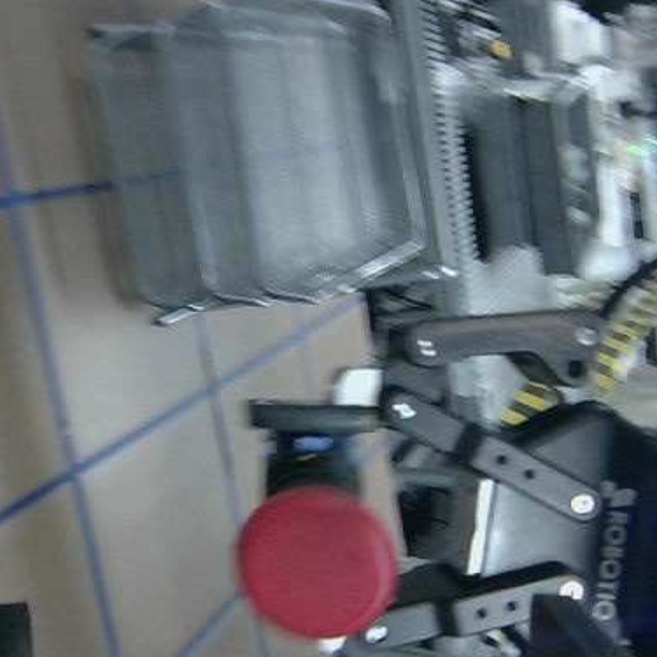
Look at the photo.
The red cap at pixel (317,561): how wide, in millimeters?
40 mm
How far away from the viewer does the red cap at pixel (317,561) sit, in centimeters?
20.9 cm
